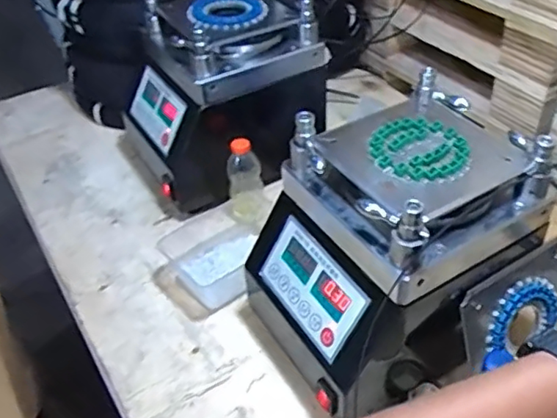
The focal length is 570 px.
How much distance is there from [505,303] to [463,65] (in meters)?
0.846

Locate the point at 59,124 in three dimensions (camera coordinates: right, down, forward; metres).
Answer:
(-0.442, -0.171, 1.203)

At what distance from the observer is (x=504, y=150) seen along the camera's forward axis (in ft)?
1.986

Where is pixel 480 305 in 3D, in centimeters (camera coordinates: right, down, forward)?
(21.6, 10.4, 59.6)

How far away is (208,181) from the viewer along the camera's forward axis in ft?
3.114

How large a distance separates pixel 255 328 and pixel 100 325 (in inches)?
8.34

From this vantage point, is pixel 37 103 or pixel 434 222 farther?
pixel 37 103

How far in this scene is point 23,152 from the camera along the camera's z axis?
1167 mm

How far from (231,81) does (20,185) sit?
47.4 centimetres

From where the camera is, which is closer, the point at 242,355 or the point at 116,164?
the point at 242,355

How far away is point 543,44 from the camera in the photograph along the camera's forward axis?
1.013 metres

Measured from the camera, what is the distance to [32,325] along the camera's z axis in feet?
5.823

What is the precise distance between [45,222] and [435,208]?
68.8cm

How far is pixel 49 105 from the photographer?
126.4cm

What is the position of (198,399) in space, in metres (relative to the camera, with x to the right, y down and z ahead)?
(-0.097, 0.233, 0.708)

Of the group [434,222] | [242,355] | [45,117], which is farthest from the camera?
[45,117]

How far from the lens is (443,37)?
1.269 metres

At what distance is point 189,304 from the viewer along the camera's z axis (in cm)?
81.8

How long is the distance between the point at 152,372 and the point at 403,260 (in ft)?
1.290

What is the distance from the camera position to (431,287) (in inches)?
21.29

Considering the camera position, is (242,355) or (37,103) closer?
(242,355)

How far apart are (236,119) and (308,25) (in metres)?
0.182

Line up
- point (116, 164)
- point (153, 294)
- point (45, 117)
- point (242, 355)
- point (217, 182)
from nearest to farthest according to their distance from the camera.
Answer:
point (242, 355) < point (153, 294) < point (217, 182) < point (116, 164) < point (45, 117)
